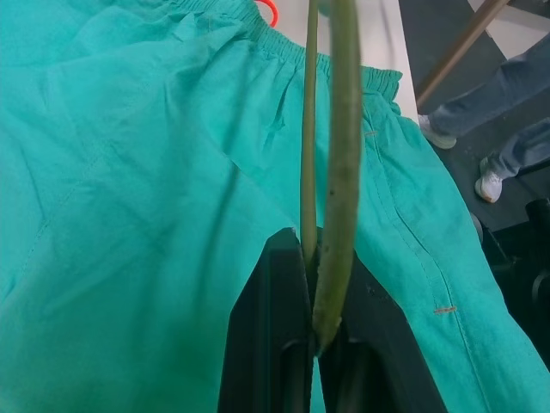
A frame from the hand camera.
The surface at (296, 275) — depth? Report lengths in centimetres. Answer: 6.9 cm
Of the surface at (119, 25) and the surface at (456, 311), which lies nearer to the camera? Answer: the surface at (456, 311)
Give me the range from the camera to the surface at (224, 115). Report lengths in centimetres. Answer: 21.2 cm
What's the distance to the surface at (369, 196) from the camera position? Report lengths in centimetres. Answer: 20.9 cm
